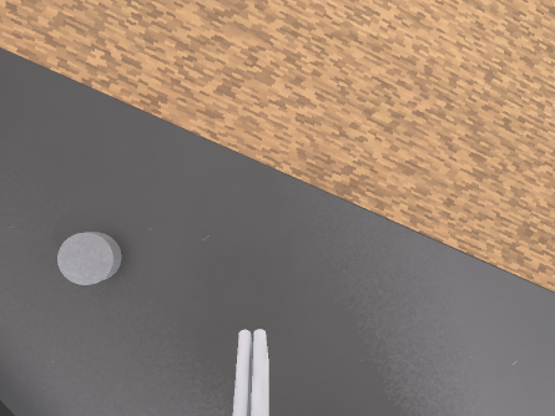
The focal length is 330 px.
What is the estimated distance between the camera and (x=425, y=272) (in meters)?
0.348

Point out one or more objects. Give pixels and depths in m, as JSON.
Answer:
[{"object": "cap", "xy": [89, 258], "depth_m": 0.294}]

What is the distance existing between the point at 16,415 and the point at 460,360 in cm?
44.4

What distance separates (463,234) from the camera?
130.9 cm

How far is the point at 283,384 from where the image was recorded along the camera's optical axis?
1.065 ft

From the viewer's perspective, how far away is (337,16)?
1308mm

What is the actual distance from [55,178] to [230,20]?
1.144 meters

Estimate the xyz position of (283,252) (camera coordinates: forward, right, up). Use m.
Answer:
(0.333, 0.007, -0.047)

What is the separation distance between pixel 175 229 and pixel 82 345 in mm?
139

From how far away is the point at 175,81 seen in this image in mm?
1229

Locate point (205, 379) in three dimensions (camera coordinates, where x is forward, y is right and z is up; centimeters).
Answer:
(31.7, -7.1, -17.1)

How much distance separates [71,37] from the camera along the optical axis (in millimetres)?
1201

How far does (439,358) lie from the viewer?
1.127 feet

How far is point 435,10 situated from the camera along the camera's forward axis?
1.352 metres
